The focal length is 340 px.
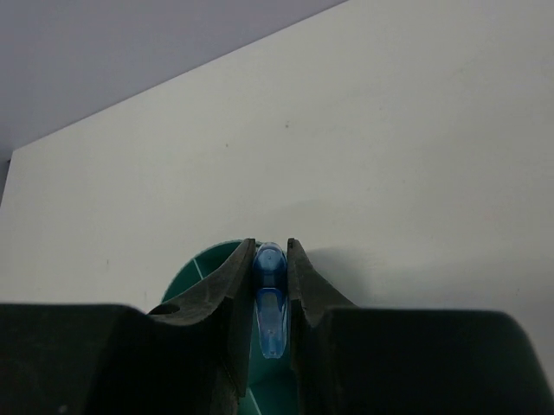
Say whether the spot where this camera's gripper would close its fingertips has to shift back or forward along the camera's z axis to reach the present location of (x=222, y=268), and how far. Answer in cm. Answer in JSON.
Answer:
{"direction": "back", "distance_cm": 4.2}

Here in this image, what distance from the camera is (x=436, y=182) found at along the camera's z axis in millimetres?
302

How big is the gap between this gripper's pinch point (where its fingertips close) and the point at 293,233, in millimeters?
198

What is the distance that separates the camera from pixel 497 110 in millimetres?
299

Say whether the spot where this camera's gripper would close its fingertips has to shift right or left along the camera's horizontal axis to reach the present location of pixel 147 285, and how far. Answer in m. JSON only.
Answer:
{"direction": "left", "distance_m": 0.159}

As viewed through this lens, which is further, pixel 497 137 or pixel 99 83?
pixel 99 83

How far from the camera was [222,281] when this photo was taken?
9.6 centimetres

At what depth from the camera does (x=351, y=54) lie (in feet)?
1.26

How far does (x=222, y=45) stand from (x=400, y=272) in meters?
0.37

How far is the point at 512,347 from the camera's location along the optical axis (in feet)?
0.10

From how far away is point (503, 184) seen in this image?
0.917ft

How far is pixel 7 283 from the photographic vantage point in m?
0.53

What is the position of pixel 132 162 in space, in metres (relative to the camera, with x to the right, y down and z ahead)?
(-0.220, -0.061, 0.487)

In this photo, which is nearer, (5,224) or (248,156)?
(248,156)

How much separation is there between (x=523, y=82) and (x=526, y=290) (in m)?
0.18

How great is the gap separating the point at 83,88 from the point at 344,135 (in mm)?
415

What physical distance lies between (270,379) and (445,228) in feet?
0.61

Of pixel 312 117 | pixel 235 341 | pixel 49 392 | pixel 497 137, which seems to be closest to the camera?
pixel 49 392

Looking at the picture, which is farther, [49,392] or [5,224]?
[5,224]

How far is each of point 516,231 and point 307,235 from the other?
0.579 feet

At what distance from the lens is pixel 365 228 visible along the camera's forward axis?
0.32 meters

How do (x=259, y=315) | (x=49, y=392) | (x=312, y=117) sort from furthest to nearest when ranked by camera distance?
(x=312, y=117) → (x=259, y=315) → (x=49, y=392)

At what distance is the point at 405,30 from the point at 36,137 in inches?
25.22

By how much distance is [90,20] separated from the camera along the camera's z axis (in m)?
0.41

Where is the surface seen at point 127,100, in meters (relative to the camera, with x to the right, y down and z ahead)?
(-0.250, -0.166, 0.537)

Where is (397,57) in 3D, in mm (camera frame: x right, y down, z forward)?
(120, -156, 357)

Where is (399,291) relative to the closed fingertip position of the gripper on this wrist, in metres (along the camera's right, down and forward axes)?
(0.104, 0.055, 0.139)
